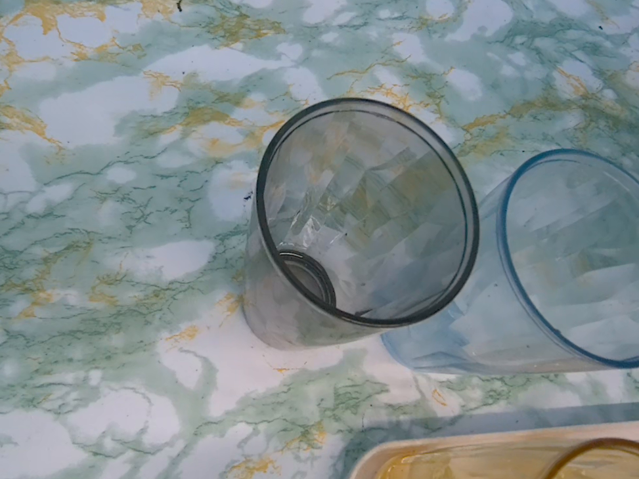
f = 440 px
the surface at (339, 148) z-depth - 197 mm
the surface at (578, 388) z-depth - 336 mm
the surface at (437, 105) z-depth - 392 mm
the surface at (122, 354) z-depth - 250 mm
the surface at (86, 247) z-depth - 264 mm
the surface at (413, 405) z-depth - 295 mm
